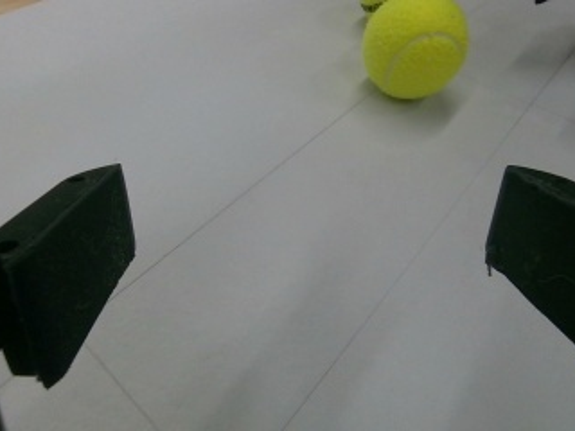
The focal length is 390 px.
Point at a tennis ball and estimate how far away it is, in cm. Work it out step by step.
Pixel: (415, 31)
Edges: (363, 49), (466, 49)
Size in the image = 466 − 363 = 103 px
Physical size ≈ 6.1 cm
Depth = focal length × physical size / size in the image = 390 × 6.1 / 103 = 23.1 cm
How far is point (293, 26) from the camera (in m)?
0.333
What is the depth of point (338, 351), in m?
0.156
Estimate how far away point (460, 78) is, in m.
0.293
